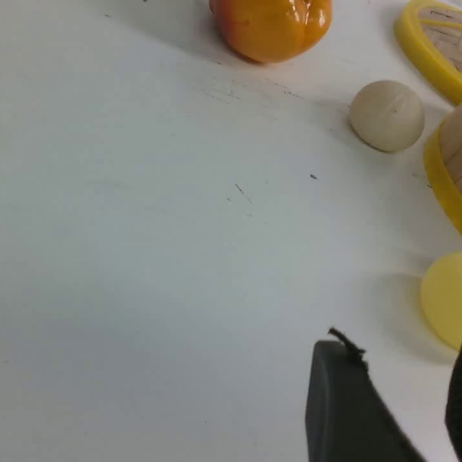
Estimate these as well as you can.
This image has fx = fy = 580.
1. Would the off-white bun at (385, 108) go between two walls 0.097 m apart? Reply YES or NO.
YES
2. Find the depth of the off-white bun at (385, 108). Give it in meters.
0.383 m
